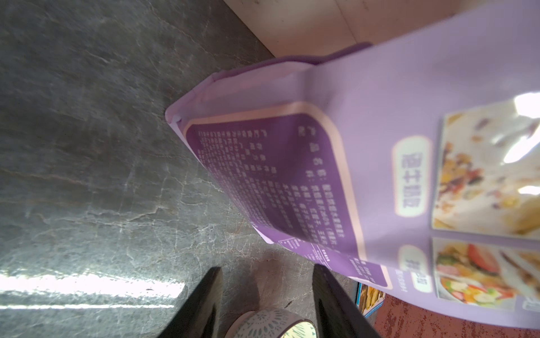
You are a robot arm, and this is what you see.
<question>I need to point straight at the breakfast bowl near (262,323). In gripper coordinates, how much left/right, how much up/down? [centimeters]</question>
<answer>Move 0.4 cm left and 10.8 cm down.</answer>
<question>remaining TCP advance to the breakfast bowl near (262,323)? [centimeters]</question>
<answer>3.3 cm from the fingertips.</answer>
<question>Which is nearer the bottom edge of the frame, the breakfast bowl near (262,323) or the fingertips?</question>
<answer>The breakfast bowl near (262,323) is nearer the bottom of the frame than the fingertips.</answer>
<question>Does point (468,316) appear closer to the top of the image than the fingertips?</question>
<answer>No.</answer>
